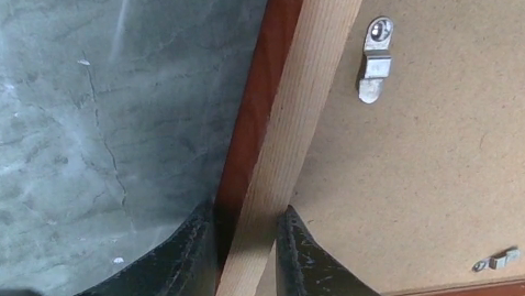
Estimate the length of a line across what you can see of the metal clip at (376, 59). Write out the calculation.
Real size ~ 2.4 cm
Edge pixels: (370, 102), (383, 16)
Size in pixels = sqrt((383 - 370)**2 + (102 - 16)**2) = 87 px
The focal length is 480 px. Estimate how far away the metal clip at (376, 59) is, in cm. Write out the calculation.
Distance = focal length * real size / size in pixels = 480 * 2.4 / 87 = 13.2 cm
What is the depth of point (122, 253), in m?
0.150
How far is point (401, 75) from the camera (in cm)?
13.5
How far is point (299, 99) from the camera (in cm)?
11.7
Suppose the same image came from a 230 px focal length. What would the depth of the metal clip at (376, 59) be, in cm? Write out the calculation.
Distance = focal length * real size / size in pixels = 230 * 2.4 / 87 = 6.3 cm
